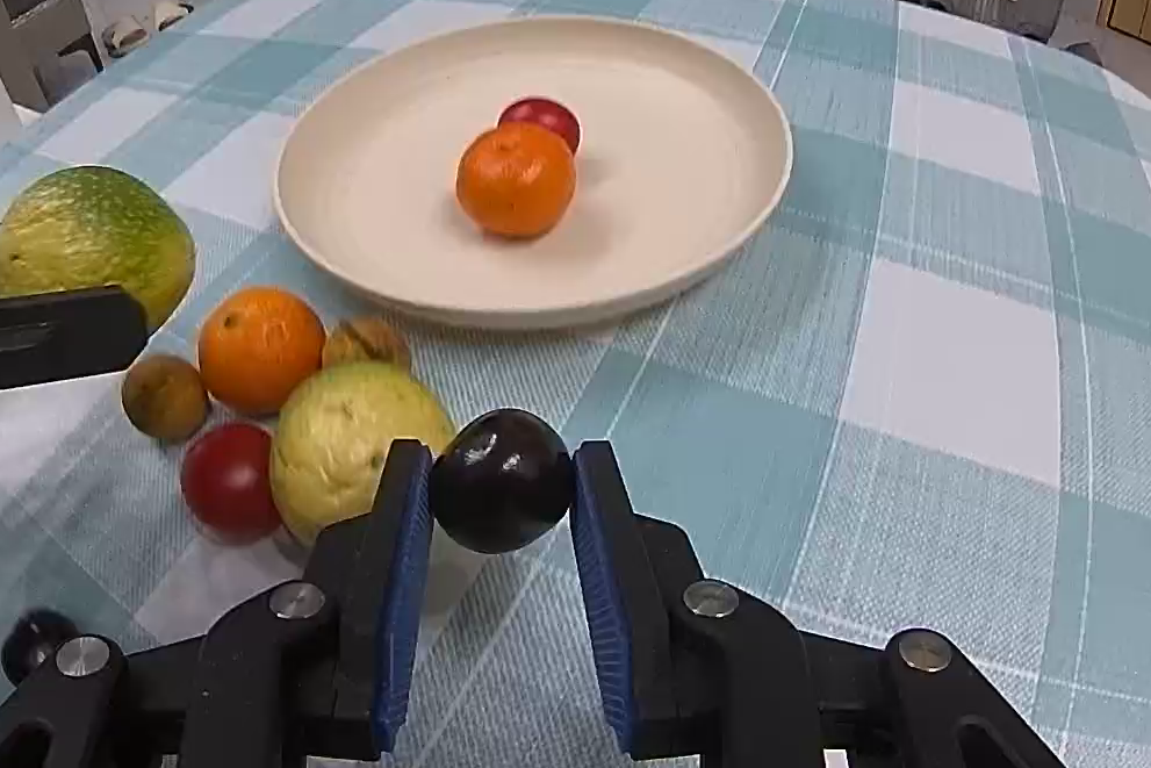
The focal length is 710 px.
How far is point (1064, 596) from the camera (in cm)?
14.3
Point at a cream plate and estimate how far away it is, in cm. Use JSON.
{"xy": [698, 84], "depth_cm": 31.7}
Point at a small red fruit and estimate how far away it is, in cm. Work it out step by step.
Pixel: (541, 115)
Edges: (510, 104), (581, 135)
Apparent size = sqrt((581 - 510)^2 + (135 - 104)^2) = 77 px
Real size ≈ 3.1 cm
Distance = focal length * real size / apparent size = 710 * 3.1 / 77 = 28.6 cm
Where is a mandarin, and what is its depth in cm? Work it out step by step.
Pixel: (515, 179)
Edges: (454, 182), (575, 182)
Apparent size = 575 - 454 = 121 px
Real size ≈ 4.3 cm
Distance = focal length * real size / apparent size = 710 * 4.3 / 121 = 25.2 cm
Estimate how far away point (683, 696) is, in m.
0.064
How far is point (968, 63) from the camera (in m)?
0.348
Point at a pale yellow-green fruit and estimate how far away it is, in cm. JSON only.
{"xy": [355, 446], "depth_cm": 15.9}
